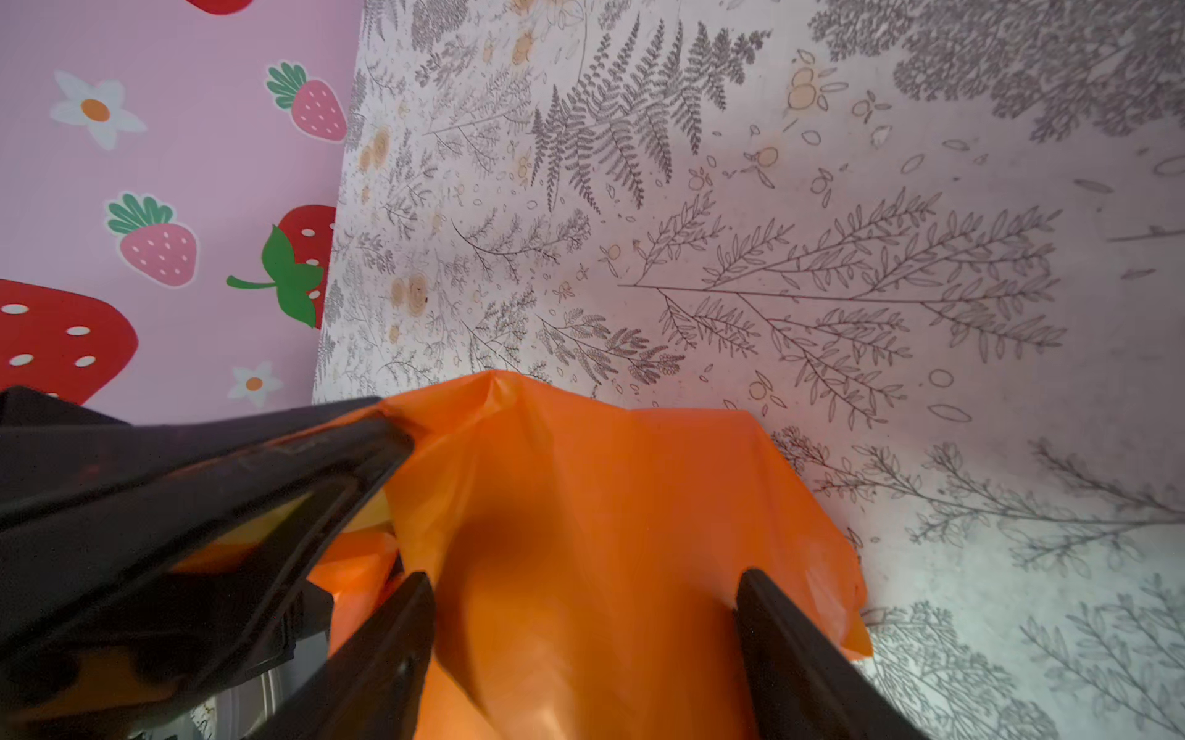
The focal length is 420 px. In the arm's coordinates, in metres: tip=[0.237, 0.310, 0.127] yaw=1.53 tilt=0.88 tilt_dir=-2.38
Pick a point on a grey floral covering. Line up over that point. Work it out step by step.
Grey floral covering: at (837, 217)
Going straight down, the gripper lands at: (588, 599)
Error right in the image ≈ 0.035 m
Error up in the image ≈ 0.114 m
Image right, in the arm's axes = (cos(yaw), sin(yaw)) = (cos(1.53), sin(1.53)) = (0.041, 0.999)
Image up, in the arm's axes = (-sin(yaw), cos(yaw)) = (-0.999, 0.041)
Move = error right × image right + error up × image up = 0.035 × (0.041, 0.999) + 0.114 × (-0.999, 0.041) = (-0.112, 0.040) m
Goal = tip + move = (0.237, 0.310) + (-0.112, 0.040) = (0.125, 0.350) m
Length of the move = √((-0.112)² + 0.040²) = 0.119 m
Already lined up (within 0.02 m)? 0.119 ≥ 0.02, so no
